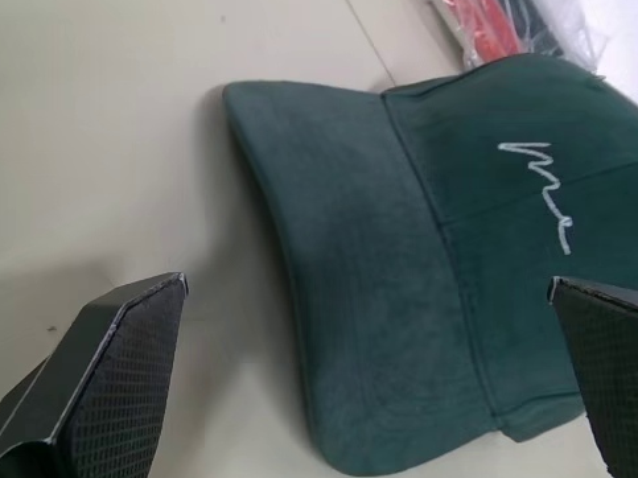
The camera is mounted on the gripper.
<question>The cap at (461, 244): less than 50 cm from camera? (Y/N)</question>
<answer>Y</answer>
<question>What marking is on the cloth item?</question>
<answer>A white squiggly line</answer>
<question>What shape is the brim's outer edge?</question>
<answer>Gently curved with rounded corners</answer>
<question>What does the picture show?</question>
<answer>A dark green cloth cap lies on a pale surface between two black gripper fingers, with some plastic-wrapped items at the top edge.</answer>
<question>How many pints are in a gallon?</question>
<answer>Eight</answer>
